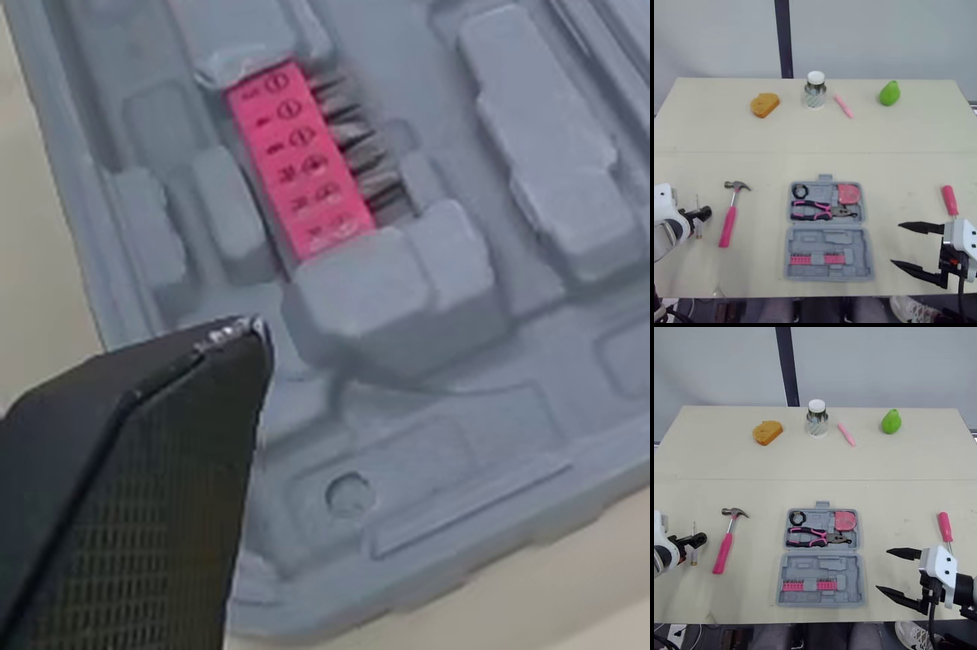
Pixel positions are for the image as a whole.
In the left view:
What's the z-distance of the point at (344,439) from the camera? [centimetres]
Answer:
I'd estimate 21.3 cm.
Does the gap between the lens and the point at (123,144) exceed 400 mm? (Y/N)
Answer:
N
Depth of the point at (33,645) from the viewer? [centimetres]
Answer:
6.4 cm or so.
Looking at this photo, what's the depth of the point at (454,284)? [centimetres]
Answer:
Depth: 21.3 cm.
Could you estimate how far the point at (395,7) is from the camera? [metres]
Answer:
The point at (395,7) sits about 0.255 m away.
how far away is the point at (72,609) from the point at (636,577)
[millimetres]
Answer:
About 149 mm.
